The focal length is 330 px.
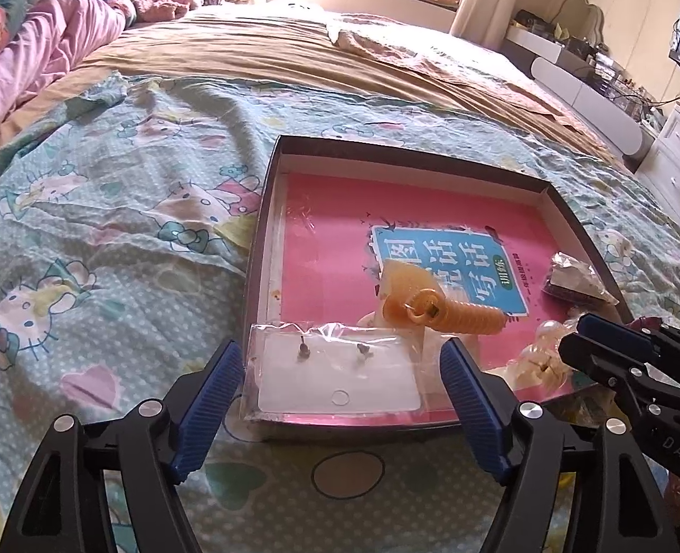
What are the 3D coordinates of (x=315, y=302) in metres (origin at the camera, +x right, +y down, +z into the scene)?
(-0.015, 0.016, 0.203)

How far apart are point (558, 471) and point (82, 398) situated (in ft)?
0.633

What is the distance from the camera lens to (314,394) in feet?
0.404

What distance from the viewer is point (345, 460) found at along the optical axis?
144mm

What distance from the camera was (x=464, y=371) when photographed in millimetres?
92

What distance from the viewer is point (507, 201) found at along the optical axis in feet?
1.052

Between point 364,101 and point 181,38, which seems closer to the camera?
point 364,101

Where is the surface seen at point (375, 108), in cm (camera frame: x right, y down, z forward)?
(5.3, -24.8, 43.5)

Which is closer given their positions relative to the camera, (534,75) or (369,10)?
(534,75)

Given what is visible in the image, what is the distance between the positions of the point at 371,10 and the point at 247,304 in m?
2.845

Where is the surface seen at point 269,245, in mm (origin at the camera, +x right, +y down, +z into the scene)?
(-48, -21, 217)

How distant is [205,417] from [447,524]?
0.136 m

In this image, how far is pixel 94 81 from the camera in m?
0.417

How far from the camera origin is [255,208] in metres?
0.247

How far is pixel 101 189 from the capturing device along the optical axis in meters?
0.241

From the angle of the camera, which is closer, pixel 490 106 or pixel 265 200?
pixel 265 200

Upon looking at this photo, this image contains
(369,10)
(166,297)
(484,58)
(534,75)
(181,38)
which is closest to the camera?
(166,297)

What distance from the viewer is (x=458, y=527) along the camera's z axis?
0.406ft

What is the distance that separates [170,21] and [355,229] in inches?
50.91

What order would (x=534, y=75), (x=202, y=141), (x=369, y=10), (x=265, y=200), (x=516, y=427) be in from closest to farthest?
(x=516, y=427) → (x=265, y=200) → (x=202, y=141) → (x=534, y=75) → (x=369, y=10)

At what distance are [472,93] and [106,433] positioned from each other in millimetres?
760

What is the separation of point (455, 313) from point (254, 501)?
13.4cm

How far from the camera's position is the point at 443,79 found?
606mm
